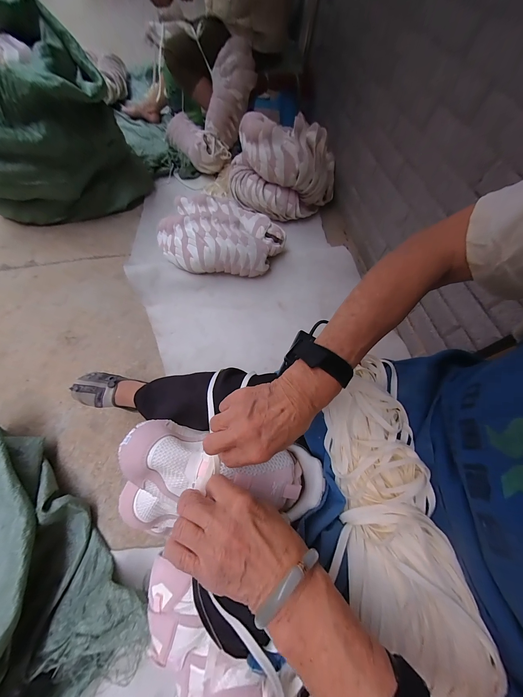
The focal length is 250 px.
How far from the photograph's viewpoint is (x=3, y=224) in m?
1.05

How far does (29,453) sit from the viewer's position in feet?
1.97

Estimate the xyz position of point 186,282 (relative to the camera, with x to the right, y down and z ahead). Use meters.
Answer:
(-0.268, -0.238, 0.900)

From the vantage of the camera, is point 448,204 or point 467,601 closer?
point 467,601

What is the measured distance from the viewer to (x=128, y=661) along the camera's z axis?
1.590 ft

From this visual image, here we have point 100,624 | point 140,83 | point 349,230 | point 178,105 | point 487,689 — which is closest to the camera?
point 487,689

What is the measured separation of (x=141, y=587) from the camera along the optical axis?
53.3 centimetres

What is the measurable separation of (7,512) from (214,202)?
1039 millimetres

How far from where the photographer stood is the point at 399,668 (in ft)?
0.56

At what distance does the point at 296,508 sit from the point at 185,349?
0.60 meters

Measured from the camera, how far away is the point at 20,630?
47.3cm

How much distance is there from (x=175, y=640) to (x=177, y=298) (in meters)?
0.81

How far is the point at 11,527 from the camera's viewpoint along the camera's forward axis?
1.629 ft

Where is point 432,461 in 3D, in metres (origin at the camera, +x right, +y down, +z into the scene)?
(0.197, 0.130, 0.289)

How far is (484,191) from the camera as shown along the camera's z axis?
22.56 inches

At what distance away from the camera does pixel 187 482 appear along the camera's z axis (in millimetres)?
277

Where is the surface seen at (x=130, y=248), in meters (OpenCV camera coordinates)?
(-0.524, -0.400, 1.001)

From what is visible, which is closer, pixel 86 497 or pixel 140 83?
pixel 86 497

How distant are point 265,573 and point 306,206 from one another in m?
1.24

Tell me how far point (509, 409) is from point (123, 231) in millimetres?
1254

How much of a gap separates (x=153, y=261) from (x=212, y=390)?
760 millimetres

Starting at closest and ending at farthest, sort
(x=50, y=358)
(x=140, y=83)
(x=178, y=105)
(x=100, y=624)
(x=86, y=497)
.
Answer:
(x=100, y=624) < (x=86, y=497) < (x=50, y=358) < (x=178, y=105) < (x=140, y=83)

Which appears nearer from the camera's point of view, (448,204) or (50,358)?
(448,204)
